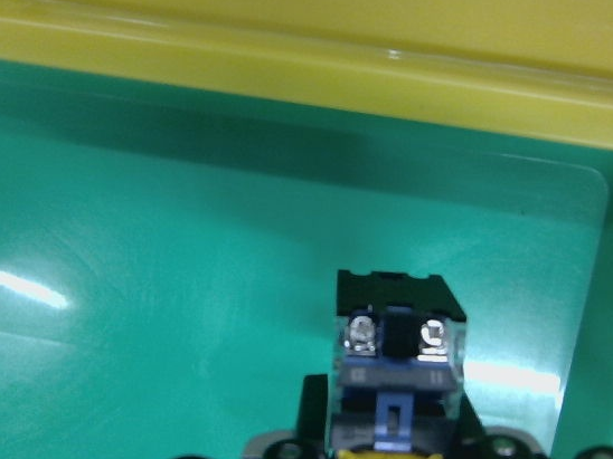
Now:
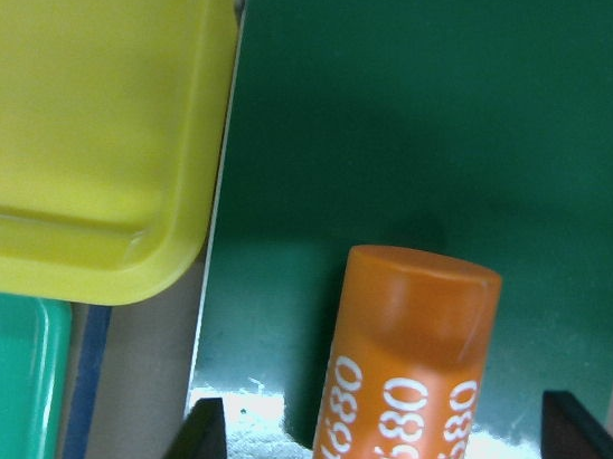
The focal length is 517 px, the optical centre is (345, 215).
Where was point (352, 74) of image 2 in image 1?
out of view
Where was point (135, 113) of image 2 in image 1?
out of view
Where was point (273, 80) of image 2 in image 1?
out of view
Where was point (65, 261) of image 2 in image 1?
out of view
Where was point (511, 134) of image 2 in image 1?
out of view
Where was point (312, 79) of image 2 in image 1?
out of view
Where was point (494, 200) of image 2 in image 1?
out of view
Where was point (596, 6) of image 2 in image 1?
out of view
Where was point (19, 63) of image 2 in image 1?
out of view
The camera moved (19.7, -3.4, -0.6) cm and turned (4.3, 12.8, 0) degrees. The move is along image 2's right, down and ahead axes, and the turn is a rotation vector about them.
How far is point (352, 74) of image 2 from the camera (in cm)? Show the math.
Same point in image 1: out of view, so can't triangulate
Depth ~ 16.2 cm
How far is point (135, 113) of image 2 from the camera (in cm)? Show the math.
Same point in image 1: out of view, so can't triangulate
Depth ~ 21.6 cm
